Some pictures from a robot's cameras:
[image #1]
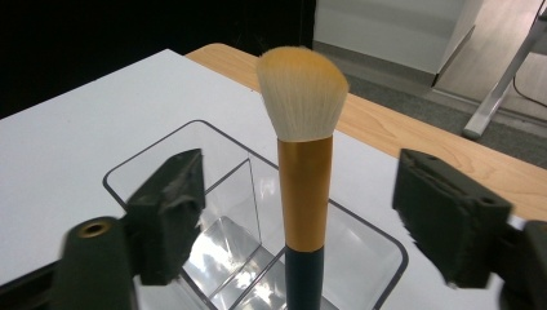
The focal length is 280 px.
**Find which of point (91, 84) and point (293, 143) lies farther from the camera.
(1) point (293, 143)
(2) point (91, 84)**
(2)

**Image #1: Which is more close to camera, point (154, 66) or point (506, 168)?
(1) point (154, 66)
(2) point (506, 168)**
(2)

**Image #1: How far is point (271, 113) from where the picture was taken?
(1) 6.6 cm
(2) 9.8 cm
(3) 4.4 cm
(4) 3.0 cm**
(2)

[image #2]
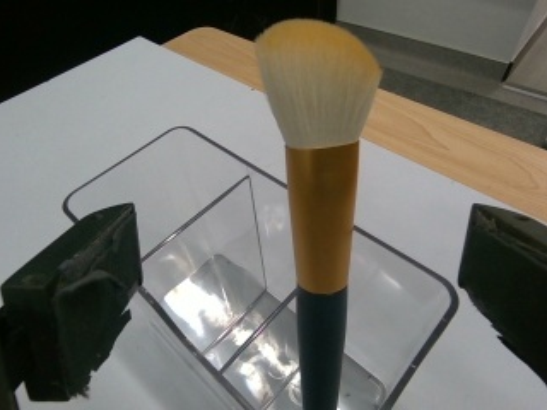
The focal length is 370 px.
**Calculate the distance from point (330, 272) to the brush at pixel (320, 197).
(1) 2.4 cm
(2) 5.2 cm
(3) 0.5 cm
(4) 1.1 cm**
(1)

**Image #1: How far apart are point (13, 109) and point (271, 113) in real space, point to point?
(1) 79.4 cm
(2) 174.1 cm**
(1)

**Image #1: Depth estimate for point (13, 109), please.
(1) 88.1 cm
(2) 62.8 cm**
(2)

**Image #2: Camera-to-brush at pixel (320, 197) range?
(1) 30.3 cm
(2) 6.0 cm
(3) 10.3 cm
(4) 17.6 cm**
(3)

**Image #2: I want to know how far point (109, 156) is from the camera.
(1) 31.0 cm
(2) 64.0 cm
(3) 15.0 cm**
(1)

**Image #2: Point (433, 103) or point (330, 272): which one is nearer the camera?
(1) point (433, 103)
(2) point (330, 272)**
(2)

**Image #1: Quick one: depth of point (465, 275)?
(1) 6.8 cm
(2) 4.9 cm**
(1)

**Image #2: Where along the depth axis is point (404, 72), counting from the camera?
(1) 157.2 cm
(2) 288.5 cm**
(1)

